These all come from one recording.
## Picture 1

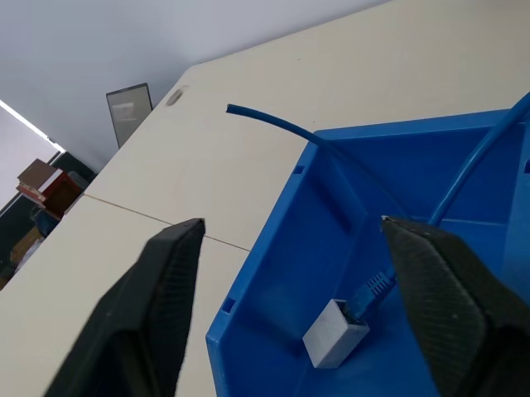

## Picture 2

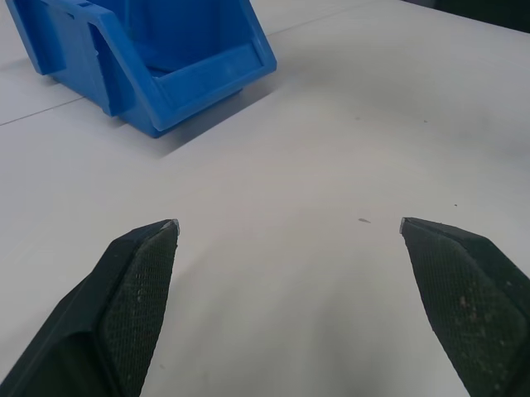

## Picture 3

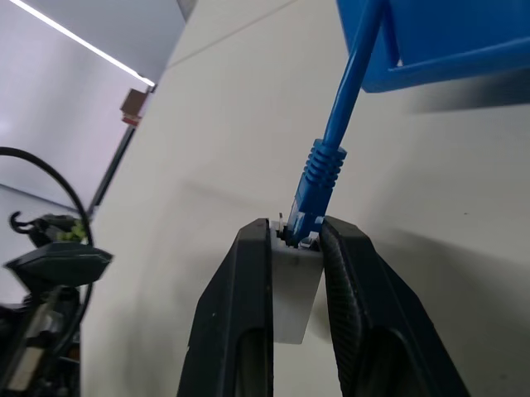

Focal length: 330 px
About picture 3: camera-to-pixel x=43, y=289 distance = 161 mm
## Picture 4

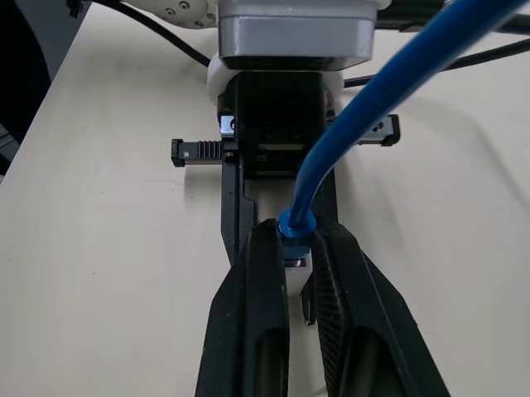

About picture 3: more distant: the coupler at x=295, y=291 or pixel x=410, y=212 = pixel x=410, y=212
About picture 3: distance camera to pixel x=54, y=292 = 167 mm
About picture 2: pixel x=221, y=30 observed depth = 255 mm
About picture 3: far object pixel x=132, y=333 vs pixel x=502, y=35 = pixel x=132, y=333
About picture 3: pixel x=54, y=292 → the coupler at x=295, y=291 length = 140 mm
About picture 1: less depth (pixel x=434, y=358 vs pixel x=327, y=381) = pixel x=434, y=358
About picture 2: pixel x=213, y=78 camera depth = 216 mm
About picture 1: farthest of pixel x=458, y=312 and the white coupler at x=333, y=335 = the white coupler at x=333, y=335
